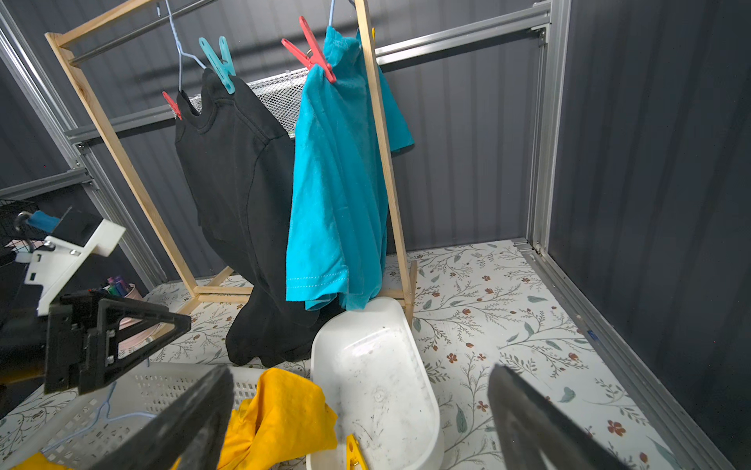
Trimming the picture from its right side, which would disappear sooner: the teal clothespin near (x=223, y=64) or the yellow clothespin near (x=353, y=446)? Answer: the yellow clothespin
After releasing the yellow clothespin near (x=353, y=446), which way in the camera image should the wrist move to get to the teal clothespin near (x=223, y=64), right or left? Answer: left
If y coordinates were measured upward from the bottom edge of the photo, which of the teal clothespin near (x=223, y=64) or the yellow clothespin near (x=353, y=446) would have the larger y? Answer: the teal clothespin
